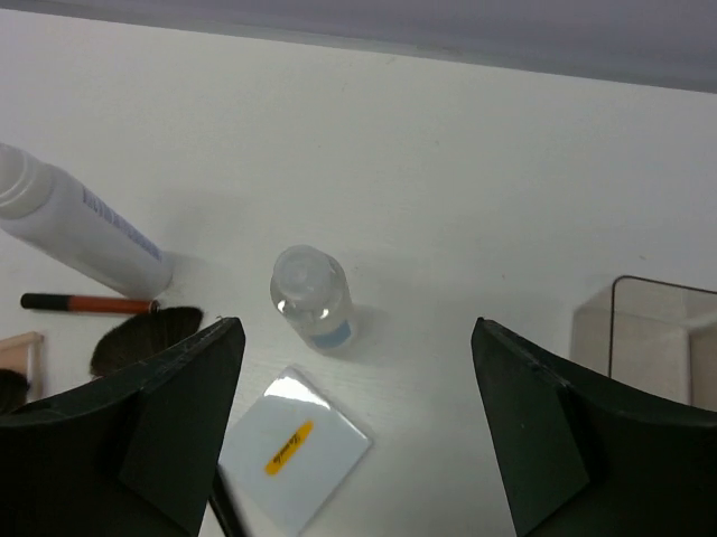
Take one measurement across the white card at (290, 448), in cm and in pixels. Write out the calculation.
Actual size ~ 7.5 cm
Opposite edges: (252, 497), (328, 402)
Apparent size = sqrt((328 - 252)**2 + (497 - 402)**2) = 122 px
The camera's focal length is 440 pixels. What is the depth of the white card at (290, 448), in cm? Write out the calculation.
Depth = focal length * actual size / apparent size = 440 * 7.5 / 122 = 27.0 cm
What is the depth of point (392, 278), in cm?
32.7
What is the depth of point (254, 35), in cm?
44.1
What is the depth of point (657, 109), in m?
0.369
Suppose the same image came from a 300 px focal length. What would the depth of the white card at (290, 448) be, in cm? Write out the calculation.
Depth = focal length * actual size / apparent size = 300 * 7.5 / 122 = 18.4 cm
